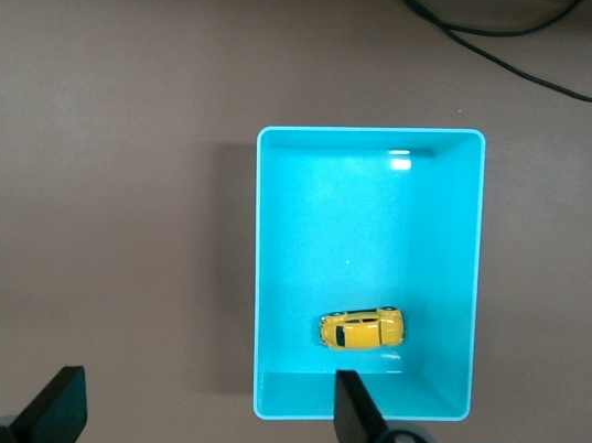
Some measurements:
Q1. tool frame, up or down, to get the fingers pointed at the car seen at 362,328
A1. Down

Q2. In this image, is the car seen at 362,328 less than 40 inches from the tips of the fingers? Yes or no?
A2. Yes

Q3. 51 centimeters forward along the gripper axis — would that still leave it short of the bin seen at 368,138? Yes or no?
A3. No

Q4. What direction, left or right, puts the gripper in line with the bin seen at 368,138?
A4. Right

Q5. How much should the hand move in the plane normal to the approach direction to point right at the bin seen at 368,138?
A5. Right: 6.2 inches and up: 4.7 inches

